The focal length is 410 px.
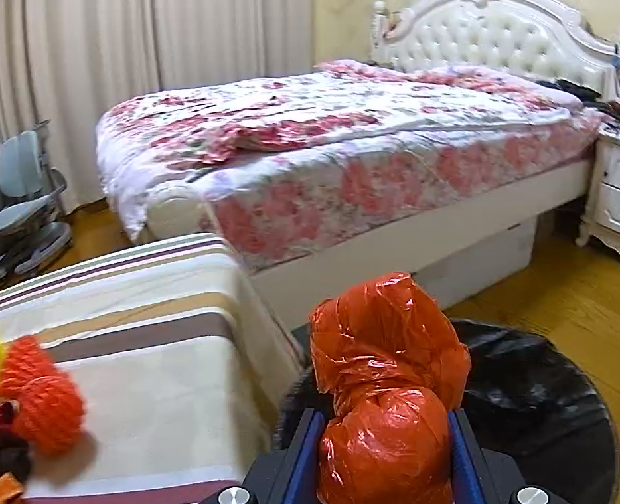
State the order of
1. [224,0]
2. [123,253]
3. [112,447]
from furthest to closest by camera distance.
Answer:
[224,0] → [123,253] → [112,447]

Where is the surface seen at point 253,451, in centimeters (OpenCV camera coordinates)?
(-4.0, 12.4, 23.7)

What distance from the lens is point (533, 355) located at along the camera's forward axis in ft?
1.038

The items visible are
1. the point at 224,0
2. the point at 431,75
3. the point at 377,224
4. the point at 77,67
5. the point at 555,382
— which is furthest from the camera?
the point at 224,0

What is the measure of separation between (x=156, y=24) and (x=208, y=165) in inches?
94.63

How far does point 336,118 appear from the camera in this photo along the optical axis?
3.019ft

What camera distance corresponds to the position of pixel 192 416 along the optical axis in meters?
0.225

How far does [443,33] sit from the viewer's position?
7.248 feet

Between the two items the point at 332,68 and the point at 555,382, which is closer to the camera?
the point at 555,382

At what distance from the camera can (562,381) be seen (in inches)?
11.44

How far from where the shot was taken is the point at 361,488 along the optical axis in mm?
85

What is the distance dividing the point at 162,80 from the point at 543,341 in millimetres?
2933

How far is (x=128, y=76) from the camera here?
245.6cm

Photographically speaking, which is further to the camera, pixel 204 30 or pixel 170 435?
pixel 204 30

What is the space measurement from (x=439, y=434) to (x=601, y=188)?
1.748m

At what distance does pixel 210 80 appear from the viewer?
2792 mm

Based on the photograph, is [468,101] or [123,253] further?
[468,101]

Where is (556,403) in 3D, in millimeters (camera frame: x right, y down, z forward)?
(210, 126, 287)

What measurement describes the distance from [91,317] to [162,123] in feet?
3.769

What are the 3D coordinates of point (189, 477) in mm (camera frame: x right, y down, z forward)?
(-69, 115, 187)

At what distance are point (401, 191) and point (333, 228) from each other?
7.46 inches

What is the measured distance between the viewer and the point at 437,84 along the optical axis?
5.920 feet

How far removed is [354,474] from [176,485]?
14.3cm
